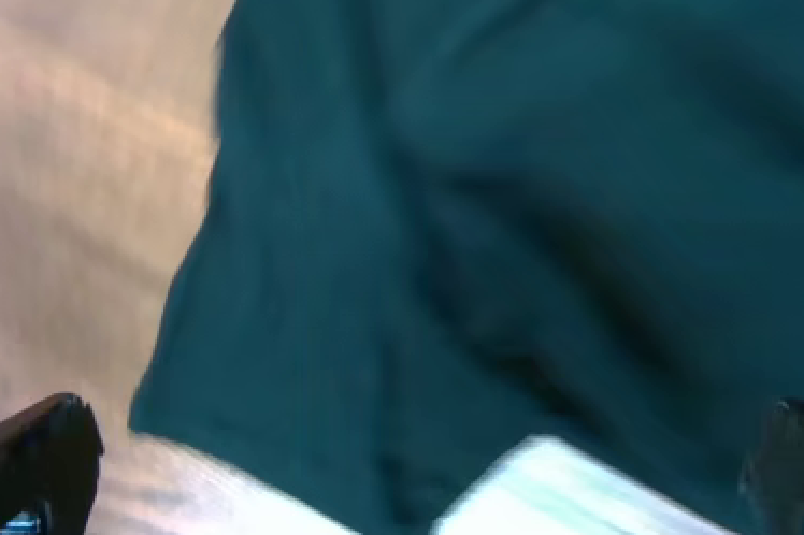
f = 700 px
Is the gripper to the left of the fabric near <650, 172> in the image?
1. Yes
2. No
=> 1
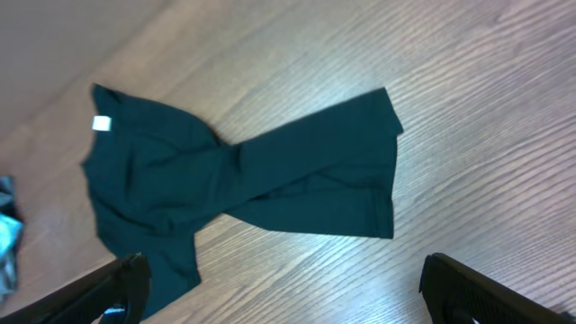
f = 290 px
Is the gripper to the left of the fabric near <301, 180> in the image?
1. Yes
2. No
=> 1
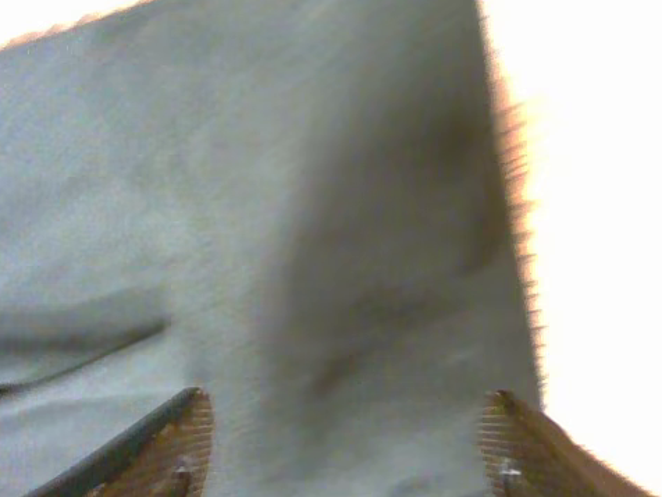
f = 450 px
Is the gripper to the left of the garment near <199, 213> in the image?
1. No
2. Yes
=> 1
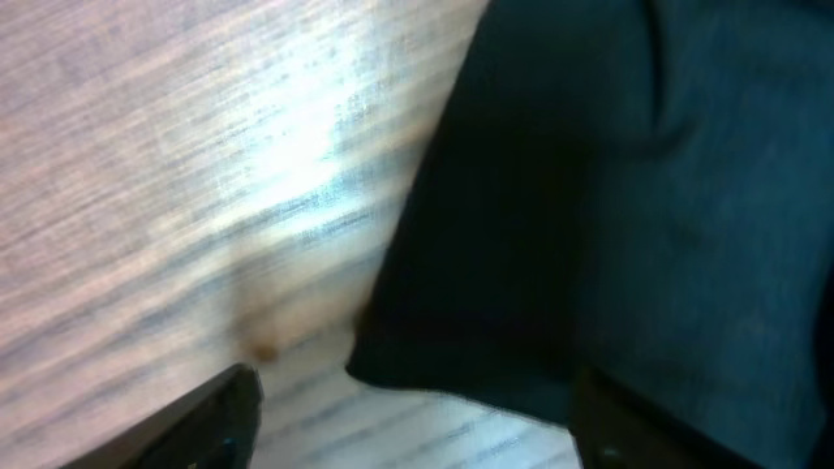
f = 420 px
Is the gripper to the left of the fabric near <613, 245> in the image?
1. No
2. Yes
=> 2
